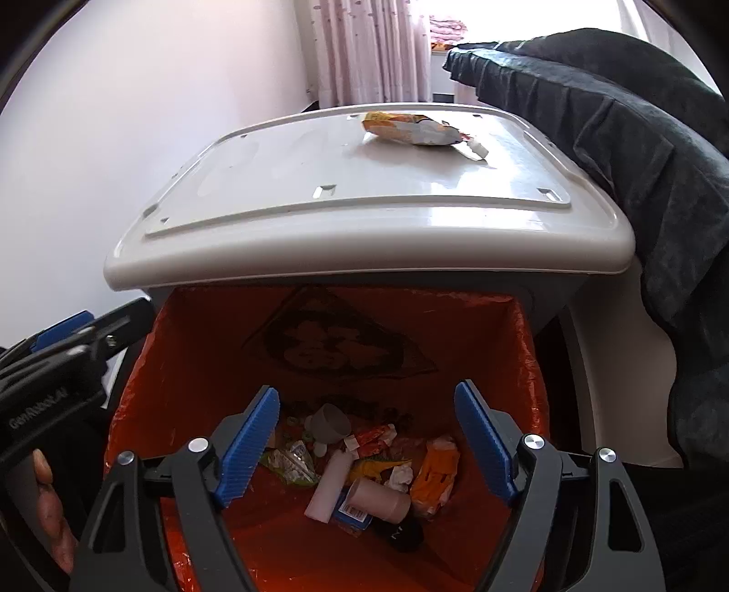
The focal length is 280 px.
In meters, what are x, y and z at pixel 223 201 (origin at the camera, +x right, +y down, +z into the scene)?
(-0.163, -0.129, 0.270)

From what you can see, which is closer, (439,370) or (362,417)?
(439,370)

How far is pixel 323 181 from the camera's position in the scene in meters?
0.263

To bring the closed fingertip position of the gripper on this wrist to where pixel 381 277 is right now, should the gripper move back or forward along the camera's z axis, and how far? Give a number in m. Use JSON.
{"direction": "forward", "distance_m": 0.096}

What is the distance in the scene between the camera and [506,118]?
0.386 meters

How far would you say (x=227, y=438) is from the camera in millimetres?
73

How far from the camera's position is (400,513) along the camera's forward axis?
11.82 inches

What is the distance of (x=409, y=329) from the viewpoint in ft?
0.837

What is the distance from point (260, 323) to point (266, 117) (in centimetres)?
132.3

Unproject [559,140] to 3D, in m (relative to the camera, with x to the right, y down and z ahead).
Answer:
(0.301, -0.274, 0.295)

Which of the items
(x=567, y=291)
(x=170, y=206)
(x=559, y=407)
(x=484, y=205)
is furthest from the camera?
(x=559, y=407)

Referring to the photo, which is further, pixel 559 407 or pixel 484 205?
pixel 559 407

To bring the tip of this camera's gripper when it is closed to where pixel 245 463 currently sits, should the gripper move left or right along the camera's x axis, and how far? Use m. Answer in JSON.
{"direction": "left", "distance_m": 0.040}

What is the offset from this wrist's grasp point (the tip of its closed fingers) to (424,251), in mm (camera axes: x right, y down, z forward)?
(39, -81, 60)

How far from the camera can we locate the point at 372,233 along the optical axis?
19.3cm

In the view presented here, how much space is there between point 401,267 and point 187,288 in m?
0.227

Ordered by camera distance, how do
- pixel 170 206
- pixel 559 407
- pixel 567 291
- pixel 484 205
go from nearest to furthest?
1. pixel 484 205
2. pixel 567 291
3. pixel 170 206
4. pixel 559 407

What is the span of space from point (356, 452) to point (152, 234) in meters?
0.418

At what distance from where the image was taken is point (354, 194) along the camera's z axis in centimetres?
23.7

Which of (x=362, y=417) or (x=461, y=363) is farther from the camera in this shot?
(x=362, y=417)

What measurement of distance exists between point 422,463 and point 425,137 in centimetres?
44.1

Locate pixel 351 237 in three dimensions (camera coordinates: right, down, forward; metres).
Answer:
(-0.011, -0.055, 0.194)

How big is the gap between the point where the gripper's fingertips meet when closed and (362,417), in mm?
331

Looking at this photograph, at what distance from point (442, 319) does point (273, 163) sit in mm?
290

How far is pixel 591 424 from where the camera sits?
281 mm

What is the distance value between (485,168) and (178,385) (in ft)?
1.368

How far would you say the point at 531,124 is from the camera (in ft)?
1.214
